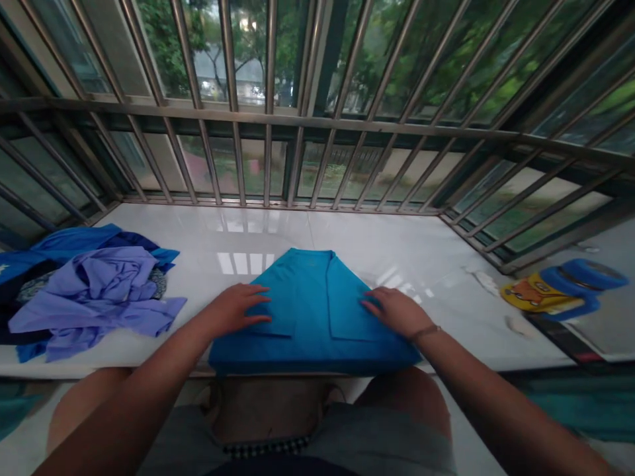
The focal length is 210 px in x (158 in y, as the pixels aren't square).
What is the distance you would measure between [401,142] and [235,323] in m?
0.865

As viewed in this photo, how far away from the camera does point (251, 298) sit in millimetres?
445

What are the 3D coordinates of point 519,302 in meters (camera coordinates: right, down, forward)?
(0.549, 0.236, 0.675)

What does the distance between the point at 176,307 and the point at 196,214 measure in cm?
56.4

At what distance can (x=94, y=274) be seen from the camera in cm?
37.7

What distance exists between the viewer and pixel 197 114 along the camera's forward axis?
1.680ft

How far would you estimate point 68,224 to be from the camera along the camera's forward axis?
1.831 feet

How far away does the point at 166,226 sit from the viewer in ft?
3.061

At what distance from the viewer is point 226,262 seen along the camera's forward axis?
128.8 centimetres

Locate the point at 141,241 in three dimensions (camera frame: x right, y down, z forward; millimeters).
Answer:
(-578, 17, 592)

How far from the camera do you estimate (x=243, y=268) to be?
135.4cm

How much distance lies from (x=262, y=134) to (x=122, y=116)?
0.407 meters

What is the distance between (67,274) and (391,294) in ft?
2.226

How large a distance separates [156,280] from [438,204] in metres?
1.193

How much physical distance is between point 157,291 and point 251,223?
0.556 m

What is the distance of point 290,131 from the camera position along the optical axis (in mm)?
650

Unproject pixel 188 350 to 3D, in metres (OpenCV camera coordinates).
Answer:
(-0.209, 0.240, 0.312)

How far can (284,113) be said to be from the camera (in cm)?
57.5
